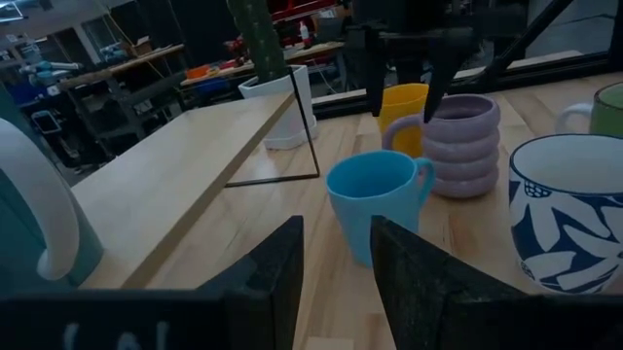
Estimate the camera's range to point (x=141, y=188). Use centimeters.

approx. 28.7 centimeters

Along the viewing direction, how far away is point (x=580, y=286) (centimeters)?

approx. 24.0 centimeters

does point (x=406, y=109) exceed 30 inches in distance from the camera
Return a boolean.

false

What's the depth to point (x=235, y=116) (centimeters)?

approx. 41.5 centimeters

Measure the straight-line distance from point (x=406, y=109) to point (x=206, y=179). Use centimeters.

approx. 28.8 centimeters

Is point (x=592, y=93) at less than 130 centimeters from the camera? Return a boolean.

true

